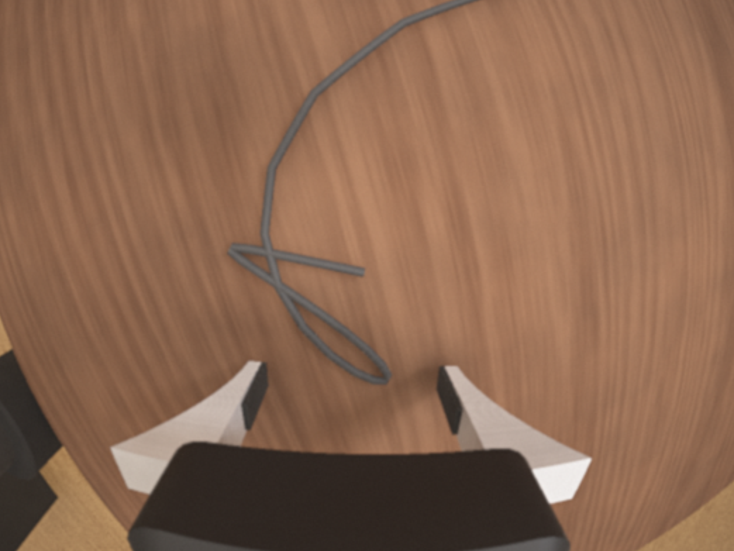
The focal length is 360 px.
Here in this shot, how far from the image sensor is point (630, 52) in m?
0.123

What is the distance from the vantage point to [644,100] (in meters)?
0.129

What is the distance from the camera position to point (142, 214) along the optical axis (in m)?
0.134

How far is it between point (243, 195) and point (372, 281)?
0.062m

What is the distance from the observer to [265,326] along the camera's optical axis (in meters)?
0.148

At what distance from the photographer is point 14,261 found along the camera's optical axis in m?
0.135

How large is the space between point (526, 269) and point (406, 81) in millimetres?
92

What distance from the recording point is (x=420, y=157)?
134 millimetres

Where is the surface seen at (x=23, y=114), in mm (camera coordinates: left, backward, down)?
(181, -117, -86)

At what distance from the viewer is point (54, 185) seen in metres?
0.128

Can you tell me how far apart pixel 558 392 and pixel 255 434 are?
154 millimetres

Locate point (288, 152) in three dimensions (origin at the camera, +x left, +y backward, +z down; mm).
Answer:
(30, -132, -47)

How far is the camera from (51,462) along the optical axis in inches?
35.59

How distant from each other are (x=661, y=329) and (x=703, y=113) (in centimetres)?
12.8

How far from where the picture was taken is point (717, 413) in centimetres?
18.1

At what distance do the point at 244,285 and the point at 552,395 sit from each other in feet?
0.517

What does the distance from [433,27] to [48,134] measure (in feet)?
0.614

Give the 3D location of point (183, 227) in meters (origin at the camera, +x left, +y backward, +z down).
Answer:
(0.076, -0.137, -0.020)
